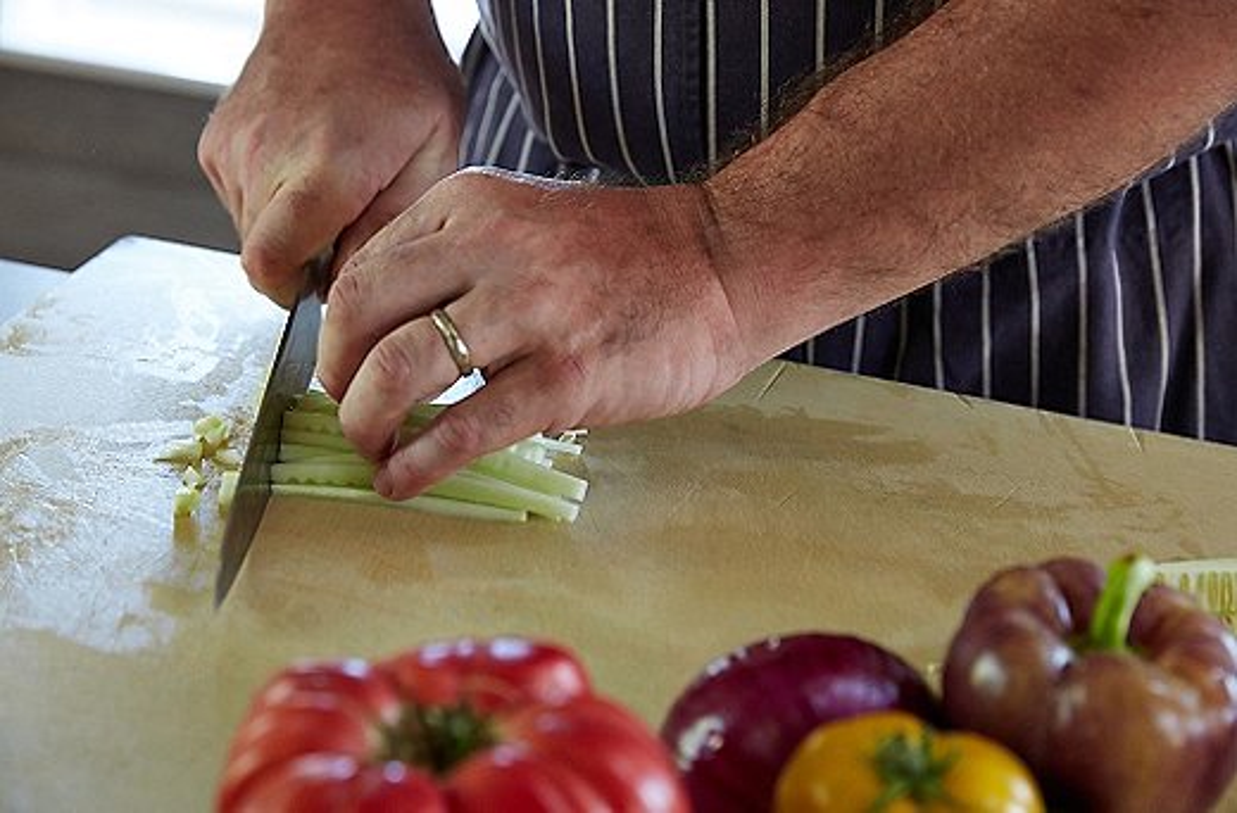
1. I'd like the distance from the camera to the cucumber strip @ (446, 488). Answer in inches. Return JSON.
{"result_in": 35.9}
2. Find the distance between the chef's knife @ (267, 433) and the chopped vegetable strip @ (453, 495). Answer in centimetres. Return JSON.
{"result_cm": 6.0}
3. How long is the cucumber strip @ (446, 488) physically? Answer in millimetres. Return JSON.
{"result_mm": 94}
